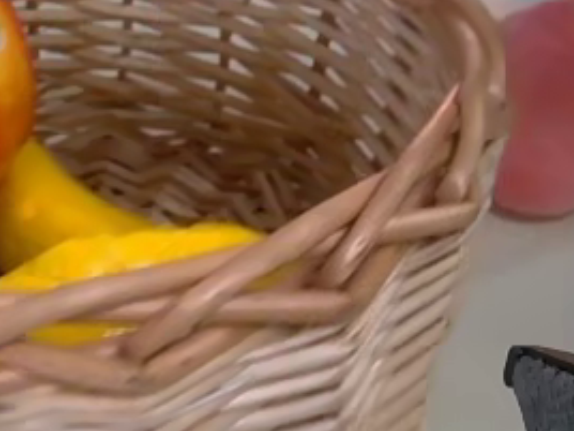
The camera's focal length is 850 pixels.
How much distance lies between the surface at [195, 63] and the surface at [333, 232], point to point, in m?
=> 0.159 meters
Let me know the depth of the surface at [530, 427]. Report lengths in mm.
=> 104 millimeters
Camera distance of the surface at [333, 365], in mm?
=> 149 millimeters
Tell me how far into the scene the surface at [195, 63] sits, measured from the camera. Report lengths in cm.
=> 28.3 centimeters
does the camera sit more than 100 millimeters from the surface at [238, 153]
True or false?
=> True
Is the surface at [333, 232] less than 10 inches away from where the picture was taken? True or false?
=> True
